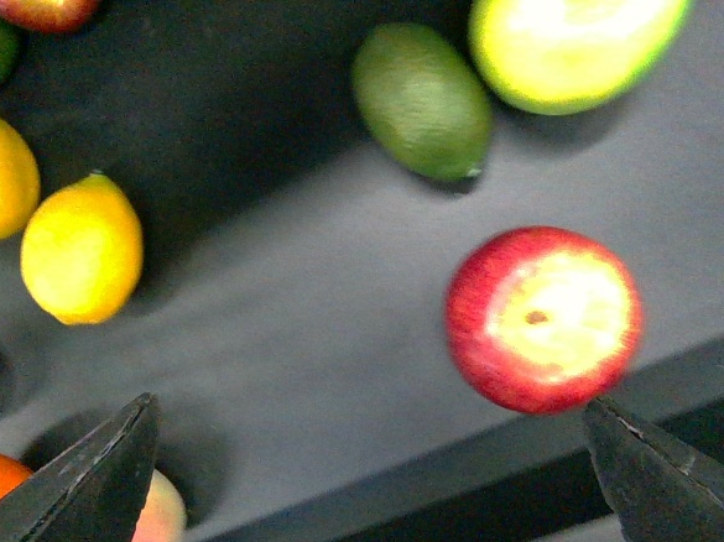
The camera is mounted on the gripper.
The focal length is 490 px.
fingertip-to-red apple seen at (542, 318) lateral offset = right: 7.5 centimetres
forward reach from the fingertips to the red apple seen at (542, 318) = 8.6 centimetres
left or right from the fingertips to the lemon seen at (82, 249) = left
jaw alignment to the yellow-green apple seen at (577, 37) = right: 8.6 centimetres / up: 6.4 centimetres
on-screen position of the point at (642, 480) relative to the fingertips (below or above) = below
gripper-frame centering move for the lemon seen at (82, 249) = left: 14.6 centimetres / down: 4.1 centimetres
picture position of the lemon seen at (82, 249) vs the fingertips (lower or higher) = higher
